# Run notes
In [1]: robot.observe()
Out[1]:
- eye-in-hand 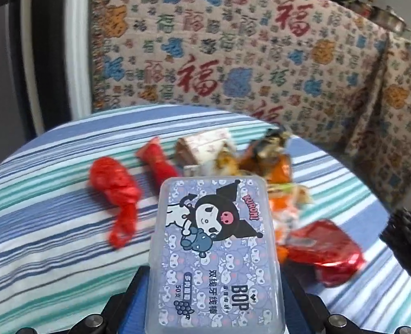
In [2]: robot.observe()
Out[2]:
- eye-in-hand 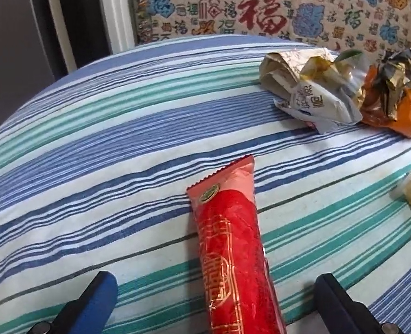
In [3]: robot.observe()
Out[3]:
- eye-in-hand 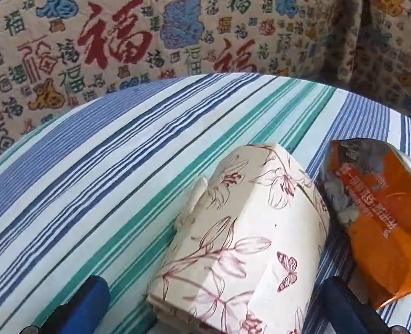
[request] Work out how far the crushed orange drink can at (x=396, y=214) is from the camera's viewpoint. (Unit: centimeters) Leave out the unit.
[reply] 8.1
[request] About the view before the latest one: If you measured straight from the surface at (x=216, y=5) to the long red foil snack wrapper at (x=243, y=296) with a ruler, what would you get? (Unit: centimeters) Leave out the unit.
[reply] 60.1
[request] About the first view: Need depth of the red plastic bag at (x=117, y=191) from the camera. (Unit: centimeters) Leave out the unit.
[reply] 25.4
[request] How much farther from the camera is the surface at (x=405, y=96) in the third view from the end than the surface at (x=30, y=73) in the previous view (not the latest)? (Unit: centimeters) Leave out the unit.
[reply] 11.6
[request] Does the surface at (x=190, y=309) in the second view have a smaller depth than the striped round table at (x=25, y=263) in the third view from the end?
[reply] yes
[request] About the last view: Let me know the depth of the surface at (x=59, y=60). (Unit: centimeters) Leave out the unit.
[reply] 31.3
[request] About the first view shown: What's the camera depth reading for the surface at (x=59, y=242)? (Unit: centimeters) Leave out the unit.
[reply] 22.5
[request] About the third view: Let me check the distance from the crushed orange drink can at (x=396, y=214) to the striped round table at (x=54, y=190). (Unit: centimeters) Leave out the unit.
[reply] 19.9
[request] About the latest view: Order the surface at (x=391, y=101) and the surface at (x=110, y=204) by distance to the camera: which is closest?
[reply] surface at (x=110, y=204)
